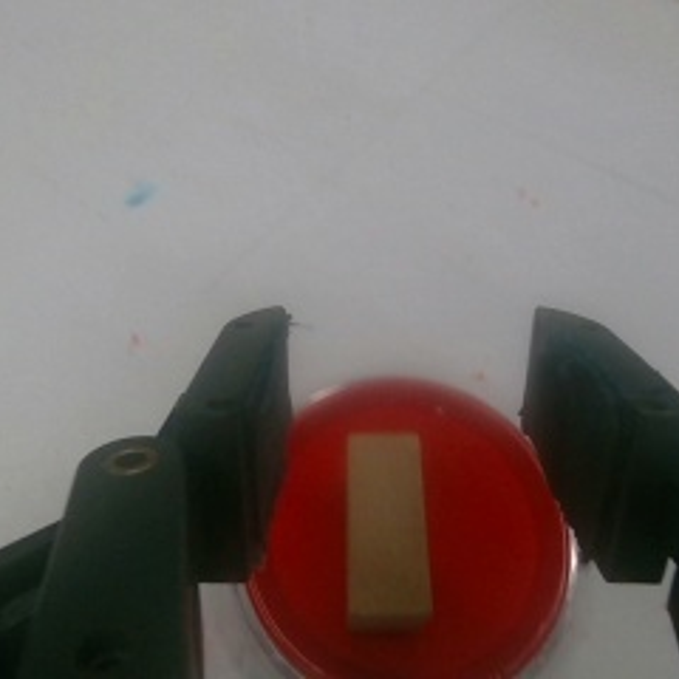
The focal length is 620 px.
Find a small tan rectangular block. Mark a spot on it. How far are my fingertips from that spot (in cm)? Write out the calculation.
Where the fingertips would meet: at (409, 386), depth: about 11.2 cm
Small tan rectangular block: at (389, 533), depth: about 11.5 cm
Ahead = object depth - fingertip depth = 11.5 - 11.2 = 0.3 cm
Right of the fingertips: about -0.3 cm
Down from the fingertips: about 2.8 cm
Straight-line distance = sqrt(ahead^2 + right^2 + down^2) = sqrt(0.3^2 + (-0.3)^2 + 2.8^2) = 2.8 cm
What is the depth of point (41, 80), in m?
0.242
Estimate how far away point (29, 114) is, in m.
0.231
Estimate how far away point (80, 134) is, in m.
0.227
